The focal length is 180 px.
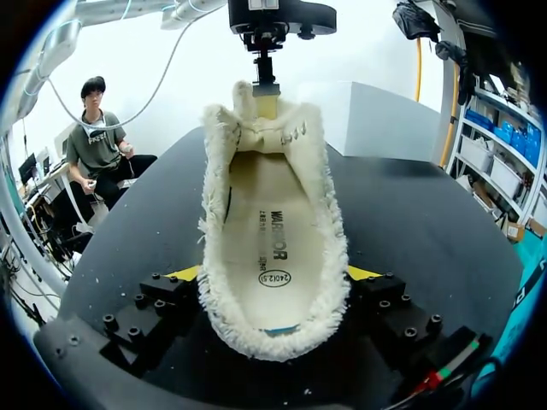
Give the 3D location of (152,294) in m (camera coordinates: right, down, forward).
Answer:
(-0.057, 0.042, 0.062)

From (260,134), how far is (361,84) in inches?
8.63

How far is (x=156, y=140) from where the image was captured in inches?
48.53

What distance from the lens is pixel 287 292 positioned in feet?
0.29

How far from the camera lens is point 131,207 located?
18.3 cm

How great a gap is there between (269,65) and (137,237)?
222 millimetres

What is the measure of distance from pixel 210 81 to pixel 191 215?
1310 mm

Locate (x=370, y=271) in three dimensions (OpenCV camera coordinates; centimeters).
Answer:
(7.4, 5.3, 11.8)

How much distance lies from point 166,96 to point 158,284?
1530 mm

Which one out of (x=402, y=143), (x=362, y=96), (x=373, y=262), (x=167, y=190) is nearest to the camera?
(x=373, y=262)

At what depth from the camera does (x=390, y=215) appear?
0.17 m

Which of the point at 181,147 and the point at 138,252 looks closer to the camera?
the point at 138,252

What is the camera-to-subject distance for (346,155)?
1.015 ft

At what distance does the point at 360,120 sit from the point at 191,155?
1.079 feet

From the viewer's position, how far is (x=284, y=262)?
0.10m

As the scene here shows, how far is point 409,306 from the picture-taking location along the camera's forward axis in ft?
0.17

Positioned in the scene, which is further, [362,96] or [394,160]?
[394,160]

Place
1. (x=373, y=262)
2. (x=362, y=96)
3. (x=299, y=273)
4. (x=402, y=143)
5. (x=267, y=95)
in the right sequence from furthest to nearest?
(x=402, y=143) > (x=362, y=96) > (x=267, y=95) > (x=373, y=262) > (x=299, y=273)

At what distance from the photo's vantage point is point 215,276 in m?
0.07

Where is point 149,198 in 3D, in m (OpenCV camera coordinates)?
(-0.168, -0.006, 0.200)

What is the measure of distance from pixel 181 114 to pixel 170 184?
4.173 ft

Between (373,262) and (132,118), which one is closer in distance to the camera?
(373,262)

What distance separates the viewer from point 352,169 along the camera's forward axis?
26.2cm
